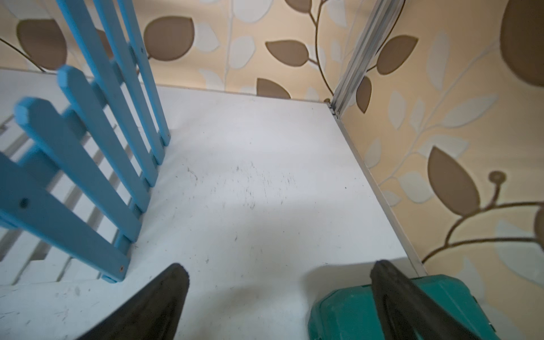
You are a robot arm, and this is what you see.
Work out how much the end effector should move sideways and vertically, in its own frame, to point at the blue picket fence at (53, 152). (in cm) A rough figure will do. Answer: left: 14, up: 4
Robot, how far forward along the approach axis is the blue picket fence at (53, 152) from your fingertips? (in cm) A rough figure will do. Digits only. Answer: 5
